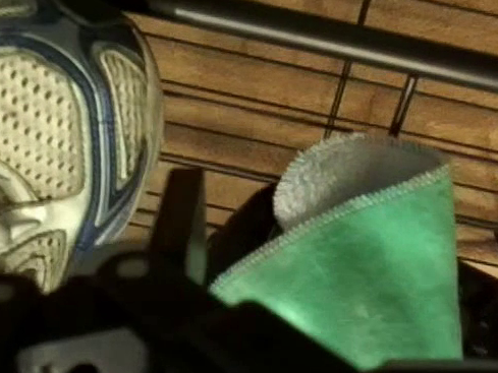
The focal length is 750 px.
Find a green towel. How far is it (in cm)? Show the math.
Pixel: (352, 274)
Endpoints: (243, 258), (455, 247)
Span in the image = √((455 − 243)² + (258 − 247)²) = 212 px
Actual span ≈ 7.8 cm
Distance = focal length × actual span ÷ span in the image = 750 × 7.8 ÷ 212 = 27.6 cm
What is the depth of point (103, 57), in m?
0.233
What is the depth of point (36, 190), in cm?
25.2
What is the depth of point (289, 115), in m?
0.628
